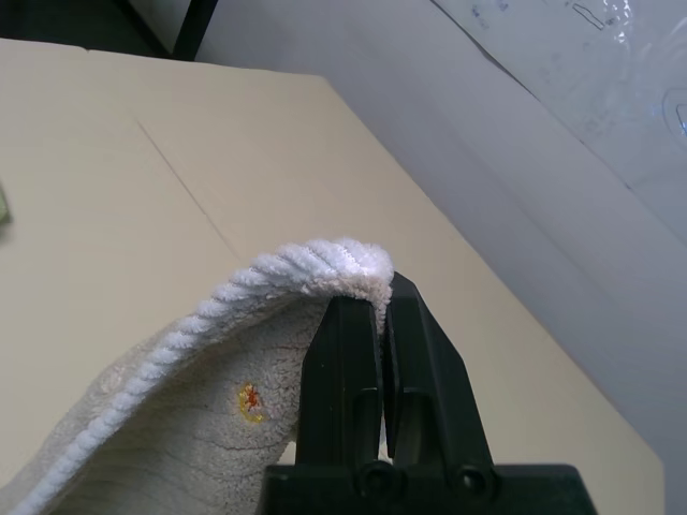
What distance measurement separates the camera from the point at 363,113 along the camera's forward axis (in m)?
1.149

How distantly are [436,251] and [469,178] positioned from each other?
0.321 metres

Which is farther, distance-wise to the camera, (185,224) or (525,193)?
(525,193)

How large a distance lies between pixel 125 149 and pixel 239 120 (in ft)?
0.769

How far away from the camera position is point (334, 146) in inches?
33.33

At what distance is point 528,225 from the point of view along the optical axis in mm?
983

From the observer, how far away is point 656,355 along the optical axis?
2.956 feet

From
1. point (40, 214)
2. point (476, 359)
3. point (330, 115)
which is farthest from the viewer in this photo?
point (330, 115)

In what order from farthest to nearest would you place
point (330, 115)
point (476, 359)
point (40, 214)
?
point (330, 115)
point (476, 359)
point (40, 214)

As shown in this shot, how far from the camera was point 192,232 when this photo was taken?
509 millimetres

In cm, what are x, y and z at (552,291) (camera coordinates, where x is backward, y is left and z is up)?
(-98.8, -50.4, -8.0)

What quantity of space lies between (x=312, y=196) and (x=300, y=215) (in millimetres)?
62

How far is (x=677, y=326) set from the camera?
2.845ft

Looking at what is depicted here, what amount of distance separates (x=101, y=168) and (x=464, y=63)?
82.0 centimetres

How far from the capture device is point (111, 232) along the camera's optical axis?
0.447m

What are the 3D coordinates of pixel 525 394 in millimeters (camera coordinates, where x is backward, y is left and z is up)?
(-671, -300, -219)

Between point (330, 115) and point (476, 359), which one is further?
point (330, 115)

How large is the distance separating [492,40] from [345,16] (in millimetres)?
402

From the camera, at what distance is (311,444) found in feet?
0.240

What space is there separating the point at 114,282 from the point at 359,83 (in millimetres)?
917

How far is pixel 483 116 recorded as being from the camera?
97.7cm

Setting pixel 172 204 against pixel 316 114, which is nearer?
pixel 172 204

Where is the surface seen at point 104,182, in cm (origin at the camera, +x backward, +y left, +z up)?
(-48.2, 26.7, 8.5)
